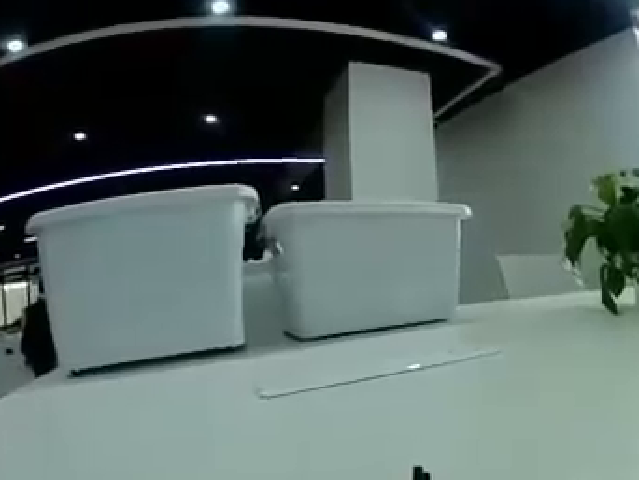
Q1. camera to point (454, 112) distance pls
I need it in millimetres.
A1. 4167 millimetres

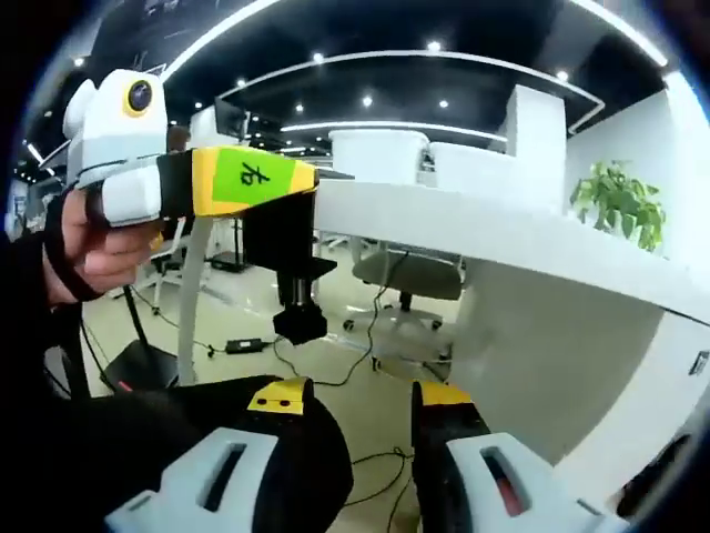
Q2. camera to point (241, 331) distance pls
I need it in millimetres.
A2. 1133 millimetres

